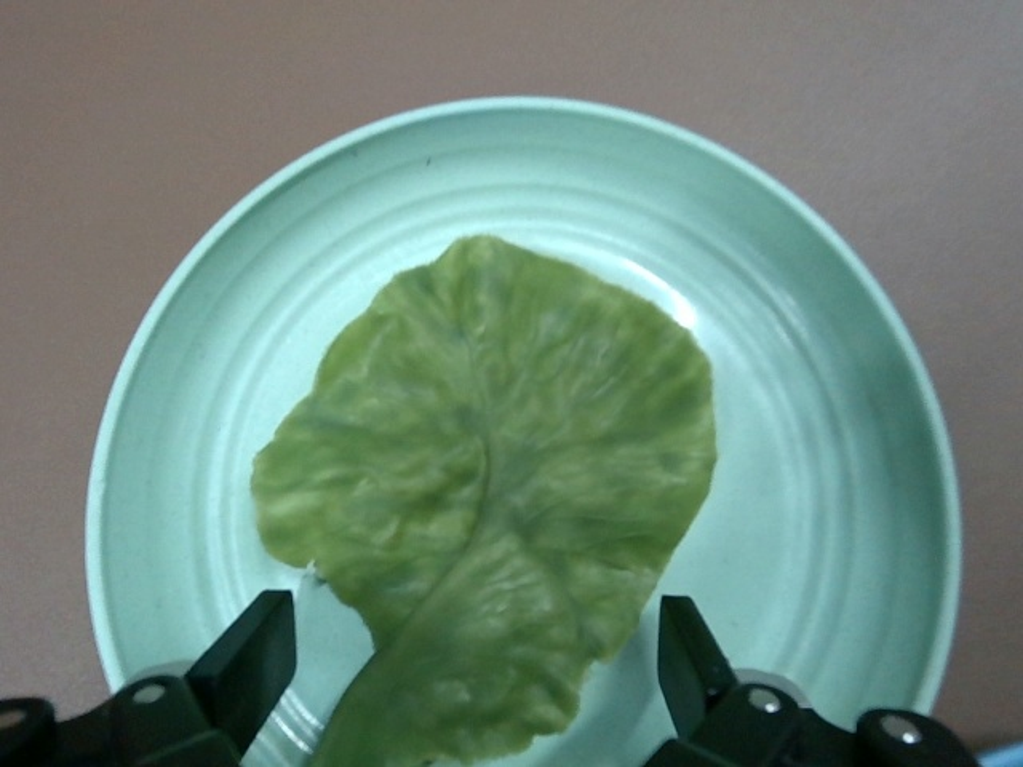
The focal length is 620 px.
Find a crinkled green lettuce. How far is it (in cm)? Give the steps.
Position in the image: (488, 472)
Edges: (337, 706), (616, 287)
Span in the image = sqrt((616 - 337)^2 + (706 - 287)^2) = 503 px
Actual span: about 12.4 cm
Distance from the camera = focal length * actual span / span in the image = 620 * 12.4 / 503 = 15.3 cm
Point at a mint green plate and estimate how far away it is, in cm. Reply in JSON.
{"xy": [819, 558], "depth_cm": 15.8}
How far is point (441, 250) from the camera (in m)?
0.173
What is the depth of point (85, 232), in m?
0.177
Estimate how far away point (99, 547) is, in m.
0.143
